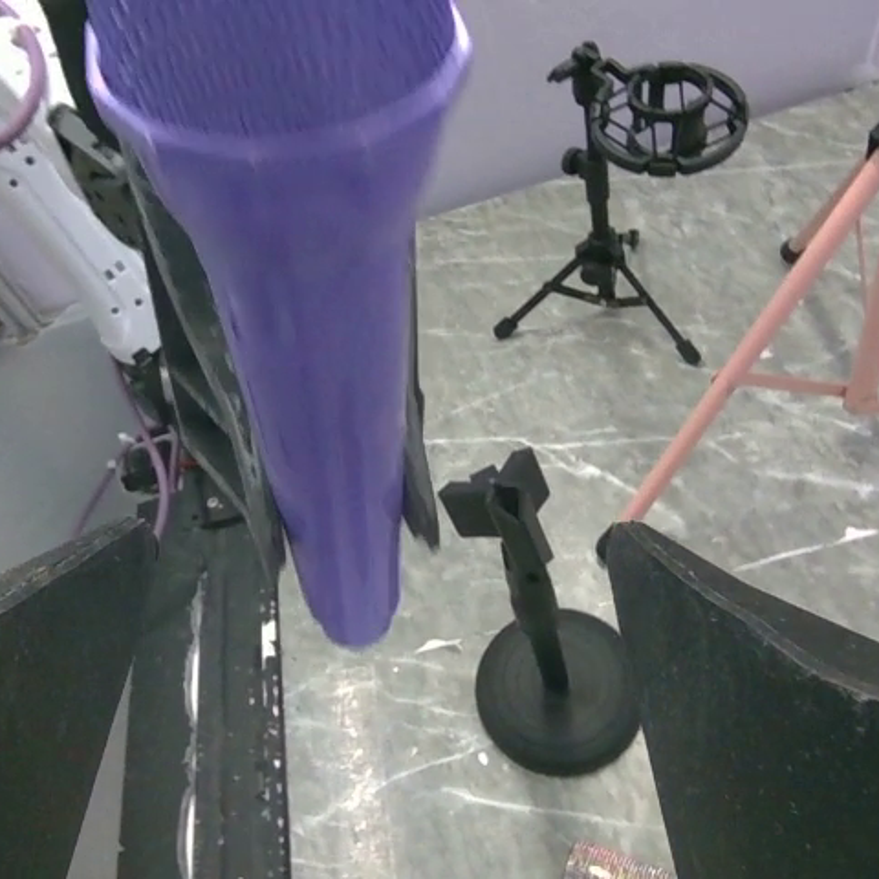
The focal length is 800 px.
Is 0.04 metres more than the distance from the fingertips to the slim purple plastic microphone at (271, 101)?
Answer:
Nope
